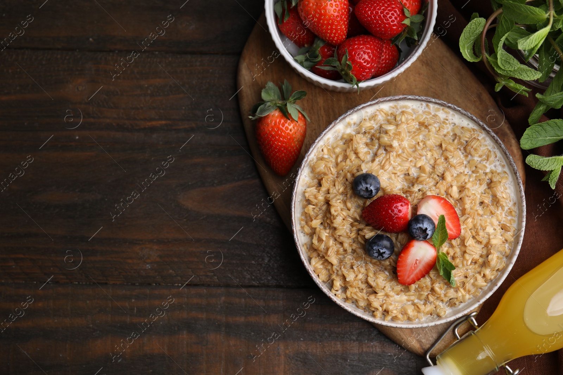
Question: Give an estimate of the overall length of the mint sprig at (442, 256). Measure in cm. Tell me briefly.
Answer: Best guess, 4.5 cm.

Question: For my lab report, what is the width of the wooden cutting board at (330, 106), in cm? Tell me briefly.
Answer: I'd estimate 18.6 cm.

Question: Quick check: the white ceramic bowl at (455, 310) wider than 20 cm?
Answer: No

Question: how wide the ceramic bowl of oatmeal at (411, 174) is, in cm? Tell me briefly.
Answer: I'd say 16.0 cm.

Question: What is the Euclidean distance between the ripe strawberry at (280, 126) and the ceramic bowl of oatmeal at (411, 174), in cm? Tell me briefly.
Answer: ~10.1 cm

